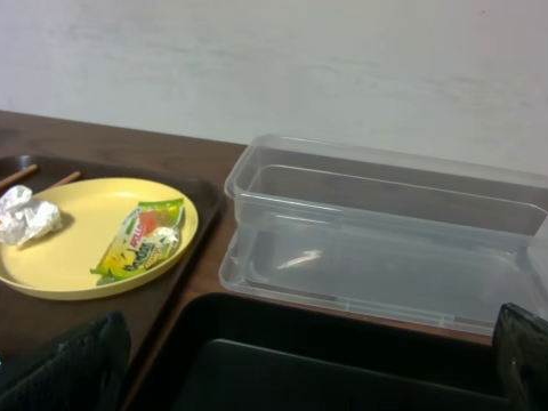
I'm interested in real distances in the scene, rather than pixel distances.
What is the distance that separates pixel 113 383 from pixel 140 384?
15.1 cm

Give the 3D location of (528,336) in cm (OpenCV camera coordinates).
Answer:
(5.4, 2.8, 7.4)

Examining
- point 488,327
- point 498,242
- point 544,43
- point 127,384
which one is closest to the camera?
point 127,384

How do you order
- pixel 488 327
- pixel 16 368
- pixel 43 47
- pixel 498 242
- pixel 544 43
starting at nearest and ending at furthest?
pixel 16 368 → pixel 498 242 → pixel 488 327 → pixel 544 43 → pixel 43 47

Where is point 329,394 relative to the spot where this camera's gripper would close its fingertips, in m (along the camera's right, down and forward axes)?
(0.031, 0.095, 0.156)

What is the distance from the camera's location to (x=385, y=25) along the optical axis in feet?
1.62

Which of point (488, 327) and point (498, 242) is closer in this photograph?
point (498, 242)

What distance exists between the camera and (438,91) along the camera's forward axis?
1.711 feet

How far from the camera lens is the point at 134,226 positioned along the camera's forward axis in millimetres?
385

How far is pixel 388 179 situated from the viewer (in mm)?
375

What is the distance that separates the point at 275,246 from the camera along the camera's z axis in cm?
31.1

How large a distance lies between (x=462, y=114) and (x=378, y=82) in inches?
5.36

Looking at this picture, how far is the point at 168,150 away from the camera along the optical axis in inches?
22.77

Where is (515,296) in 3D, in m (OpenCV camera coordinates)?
(0.221, 0.083, 0.320)

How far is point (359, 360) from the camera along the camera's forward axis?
267mm

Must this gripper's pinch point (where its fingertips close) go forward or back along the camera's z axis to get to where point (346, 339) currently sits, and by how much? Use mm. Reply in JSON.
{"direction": "forward", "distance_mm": 169}

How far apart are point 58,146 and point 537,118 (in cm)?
70.3

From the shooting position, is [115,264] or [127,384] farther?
[115,264]

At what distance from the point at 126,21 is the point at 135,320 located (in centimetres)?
45.5

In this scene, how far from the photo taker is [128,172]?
494mm

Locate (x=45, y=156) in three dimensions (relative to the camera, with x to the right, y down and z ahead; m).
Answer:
(-0.295, -0.063, 0.502)

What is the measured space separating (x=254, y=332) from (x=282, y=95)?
1.284ft

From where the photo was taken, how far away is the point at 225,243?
38.5 centimetres

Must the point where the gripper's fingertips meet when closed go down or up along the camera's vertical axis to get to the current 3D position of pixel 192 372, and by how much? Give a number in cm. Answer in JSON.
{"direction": "down", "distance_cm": 8.2}

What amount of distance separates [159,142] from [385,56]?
0.37 m

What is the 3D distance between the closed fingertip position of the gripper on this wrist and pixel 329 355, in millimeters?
197
